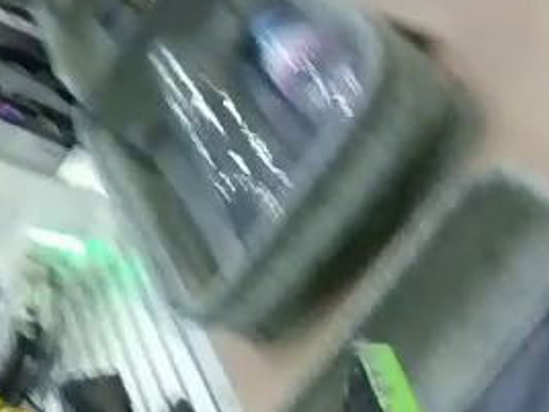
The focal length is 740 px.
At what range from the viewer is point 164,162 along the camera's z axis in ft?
2.18

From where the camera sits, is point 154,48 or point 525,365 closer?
point 525,365

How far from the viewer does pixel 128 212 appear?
1.818ft

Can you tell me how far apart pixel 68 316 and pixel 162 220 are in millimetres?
516

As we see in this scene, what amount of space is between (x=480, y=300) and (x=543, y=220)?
0.182ft

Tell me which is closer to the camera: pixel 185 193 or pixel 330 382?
pixel 330 382

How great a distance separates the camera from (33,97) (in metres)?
2.47

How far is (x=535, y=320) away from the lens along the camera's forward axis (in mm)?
380

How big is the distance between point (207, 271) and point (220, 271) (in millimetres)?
20

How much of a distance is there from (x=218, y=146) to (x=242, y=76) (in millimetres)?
66

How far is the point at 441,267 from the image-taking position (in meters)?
0.37

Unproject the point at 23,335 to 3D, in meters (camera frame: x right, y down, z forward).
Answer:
(-0.360, 0.191, 1.028)

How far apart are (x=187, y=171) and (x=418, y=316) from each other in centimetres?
30.9

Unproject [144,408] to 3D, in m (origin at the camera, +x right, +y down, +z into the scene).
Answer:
(-0.145, 0.236, 0.830)

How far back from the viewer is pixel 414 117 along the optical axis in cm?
42.1

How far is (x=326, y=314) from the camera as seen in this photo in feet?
1.61

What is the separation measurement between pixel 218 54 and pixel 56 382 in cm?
56.0

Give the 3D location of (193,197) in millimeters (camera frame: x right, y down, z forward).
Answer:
(-67, -7, 622)

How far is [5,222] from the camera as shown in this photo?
3.187 ft

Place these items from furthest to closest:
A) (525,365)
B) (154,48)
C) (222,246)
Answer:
(154,48) → (222,246) → (525,365)

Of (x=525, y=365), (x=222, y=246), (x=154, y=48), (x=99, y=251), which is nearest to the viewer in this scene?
(x=525, y=365)

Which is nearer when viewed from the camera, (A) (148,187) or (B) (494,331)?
(B) (494,331)

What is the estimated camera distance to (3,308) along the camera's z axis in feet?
3.72
